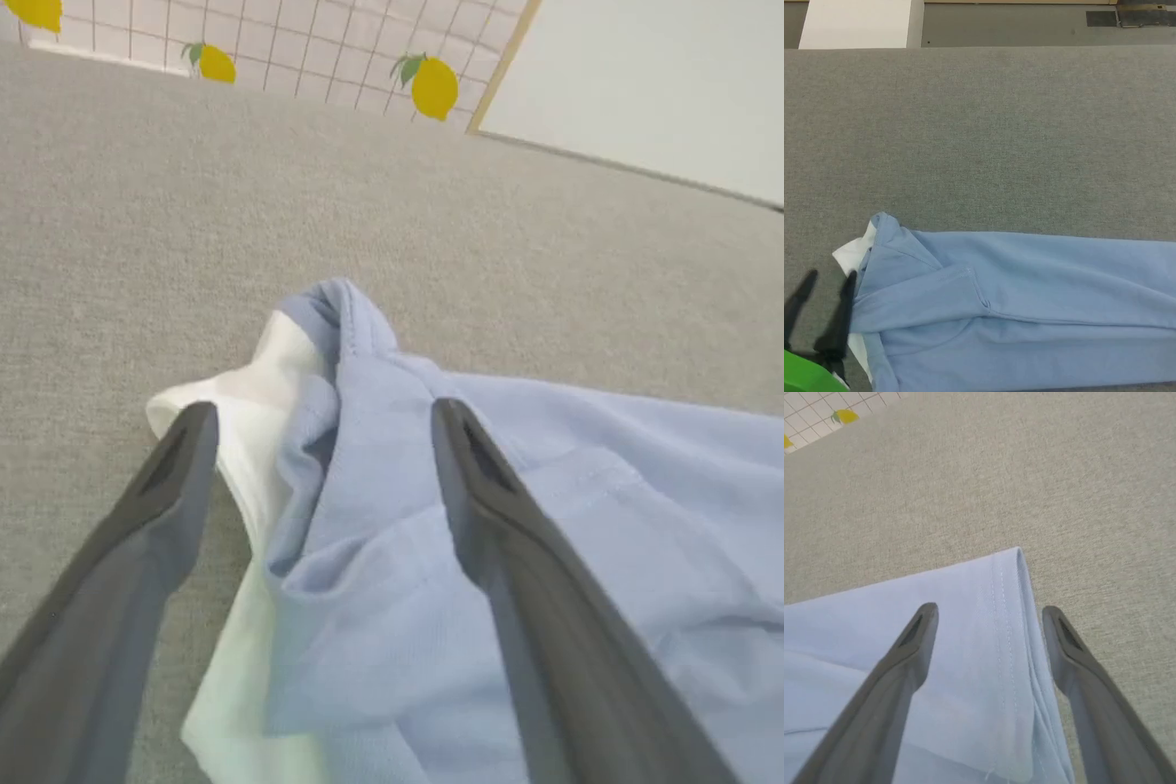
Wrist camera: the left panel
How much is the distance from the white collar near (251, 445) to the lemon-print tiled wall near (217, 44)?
Somewhere around 817 millimeters.
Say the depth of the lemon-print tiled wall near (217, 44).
The camera is 753 millimeters from the lemon-print tiled wall near (217, 44).
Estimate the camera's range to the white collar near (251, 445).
156 millimeters, roughly.
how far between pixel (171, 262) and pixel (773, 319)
Approximately 379 millimeters.
